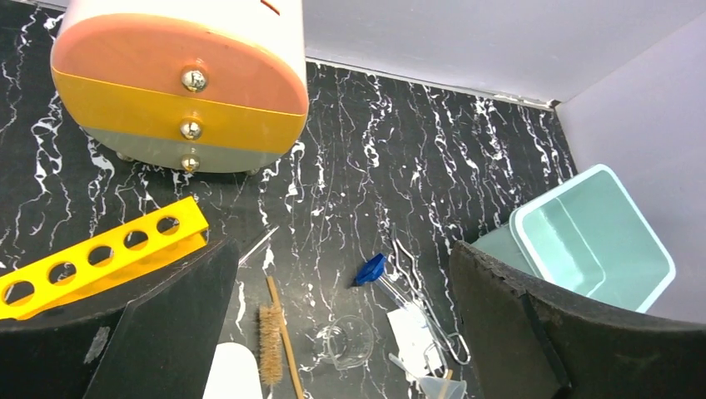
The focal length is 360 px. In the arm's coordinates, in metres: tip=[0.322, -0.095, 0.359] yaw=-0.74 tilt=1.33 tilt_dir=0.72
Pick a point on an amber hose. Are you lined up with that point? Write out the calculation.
Amber hose: at (270, 280)
Where the gripper would land if lowered vertically: (233, 325)
Offset right in the picture ≈ 0.040 m
Offset up in the picture ≈ 0.057 m
Picture right, in the arm's axes = (cos(yaw), sin(yaw)) = (cos(-0.74), sin(-0.74)) = (0.738, -0.674)
Picture up, in the arm's axes = (-sin(yaw), cos(yaw)) = (0.674, 0.738)
Move = offset right × picture right + offset up × picture up = 0.040 × (0.738, -0.674) + 0.057 × (0.674, 0.738) = (0.068, 0.015) m
New position = tip + move = (0.322, -0.095) + (0.068, 0.015) = (0.390, -0.080) m
Length of the move = √(0.068² + 0.015²) = 0.070 m
Lined up (within 0.02 m)? 0.070 ≥ 0.02, so no
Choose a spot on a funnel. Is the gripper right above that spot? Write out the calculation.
Funnel: at (435, 382)
Where the gripper would land if lowered vertically: (233, 325)
Offset right in the picture ≈ 0.279 m
Offset up in the picture ≈ -0.067 m
Picture right, in the arm's axes = (cos(yaw), sin(yaw)) = (cos(-0.74), sin(-0.74)) = (0.738, -0.674)
Picture up, in the arm's axes = (-sin(yaw), cos(yaw)) = (0.674, 0.738)
Move = offset right × picture right + offset up × picture up = 0.279 × (0.738, -0.674) + (-0.067) × (0.674, 0.738) = (0.161, -0.237) m
New position = tip + move = (0.322, -0.095) + (0.161, -0.237) = (0.483, -0.332) m
Length of the move = √(0.161² + (-0.237)²) = 0.287 m
Lined up (within 0.02 m)? 0.287 ≥ 0.02, so no
